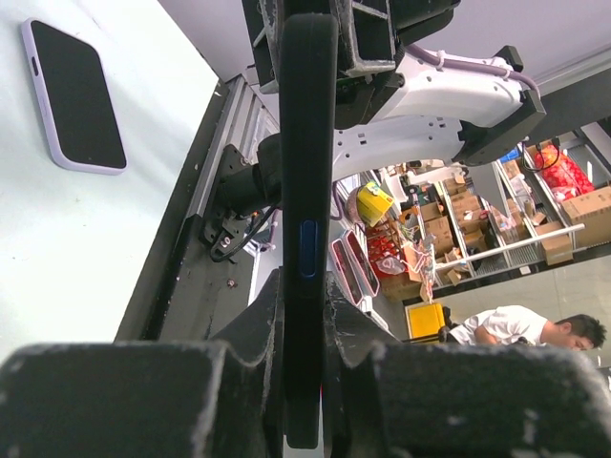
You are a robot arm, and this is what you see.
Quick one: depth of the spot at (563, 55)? 708 mm
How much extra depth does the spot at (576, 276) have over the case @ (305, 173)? 4101 mm
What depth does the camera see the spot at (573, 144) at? 5059 mm
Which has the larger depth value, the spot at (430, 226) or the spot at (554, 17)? the spot at (430, 226)
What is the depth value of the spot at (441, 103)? 375 mm
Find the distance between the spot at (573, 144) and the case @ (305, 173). 6268 mm
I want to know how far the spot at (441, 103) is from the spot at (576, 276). 4832 mm
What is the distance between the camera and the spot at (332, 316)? 95 mm
